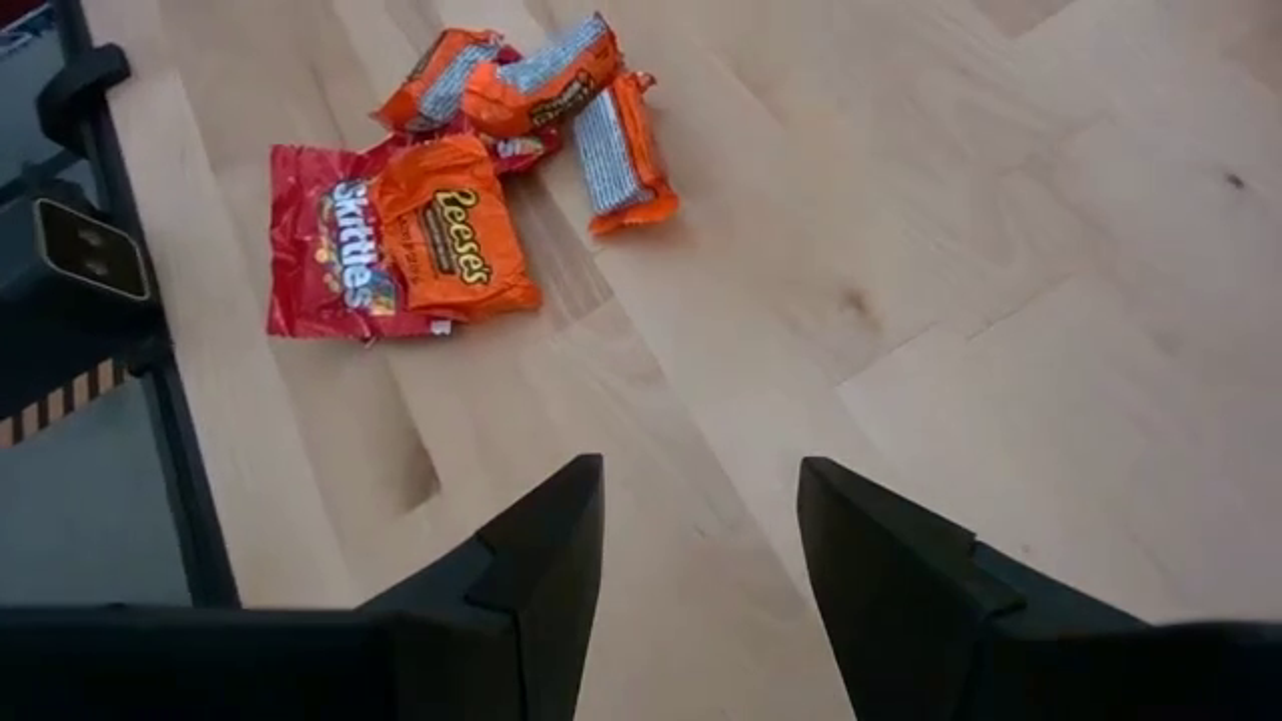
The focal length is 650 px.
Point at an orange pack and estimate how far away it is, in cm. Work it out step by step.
Location: (455, 253)
Edges: (417, 146), (480, 319)
Span in pixels = sqrt((480 - 417)**2 + (319 - 146)**2) = 184 px
Physical span ~ 7.2 cm
Distance from the camera = focal length * physical span / span in pixels = 650 * 7.2 / 184 = 25.4 cm
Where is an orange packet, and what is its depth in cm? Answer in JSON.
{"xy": [625, 173], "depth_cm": 24.8}
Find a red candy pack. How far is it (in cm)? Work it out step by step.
Location: (335, 279)
Edges: (346, 152), (359, 340)
Span in pixels = sqrt((359 - 346)**2 + (340 - 152)**2) = 188 px
Physical span ~ 8.1 cm
Distance from the camera = focal length * physical span / span in pixels = 650 * 8.1 / 188 = 28.0 cm
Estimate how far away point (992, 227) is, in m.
0.231
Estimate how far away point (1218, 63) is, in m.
0.232
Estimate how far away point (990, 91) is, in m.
0.247
